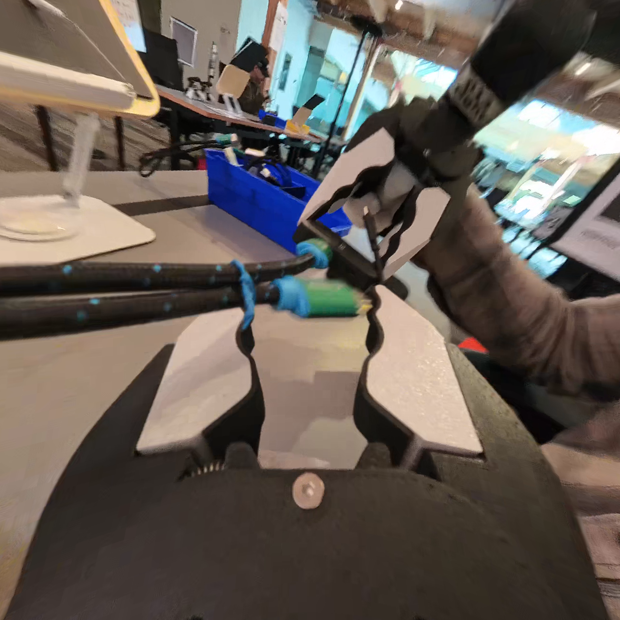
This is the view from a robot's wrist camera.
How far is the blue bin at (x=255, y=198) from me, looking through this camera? 20.3in
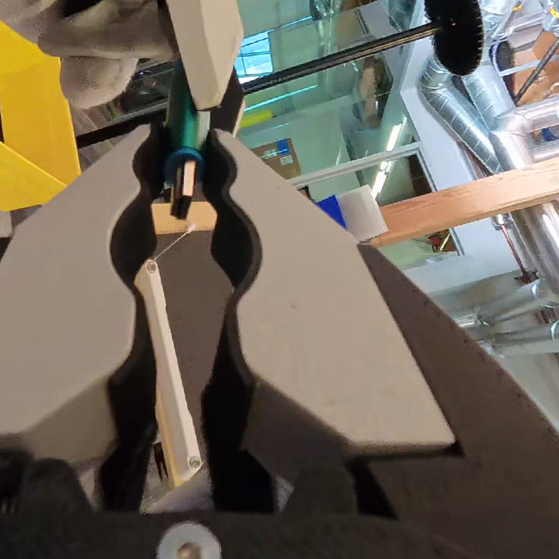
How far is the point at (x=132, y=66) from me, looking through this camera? 6.7in
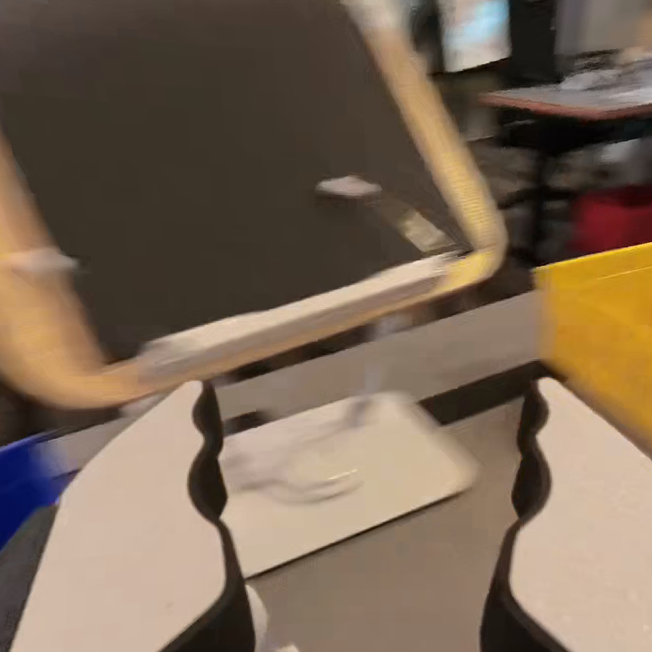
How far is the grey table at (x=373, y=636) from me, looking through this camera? 12.1in
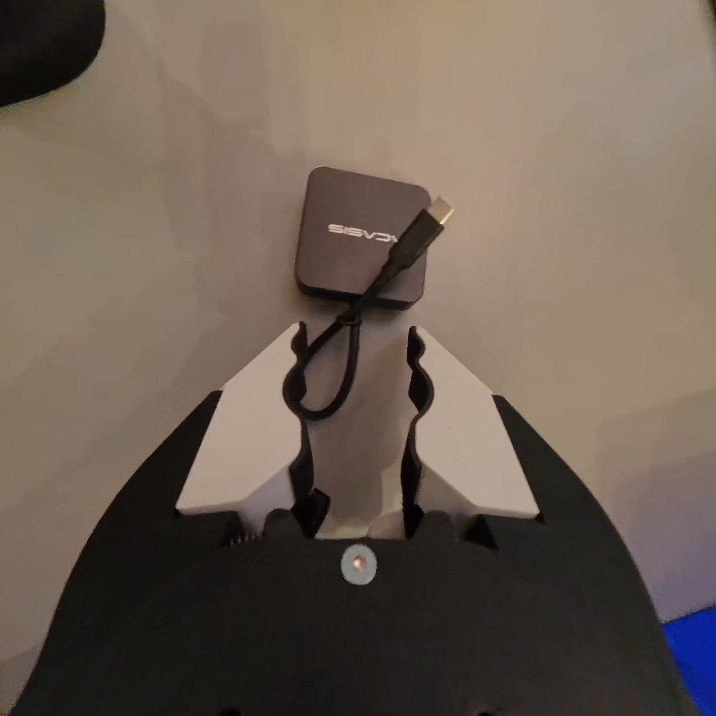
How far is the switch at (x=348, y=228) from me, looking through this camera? 5.5in
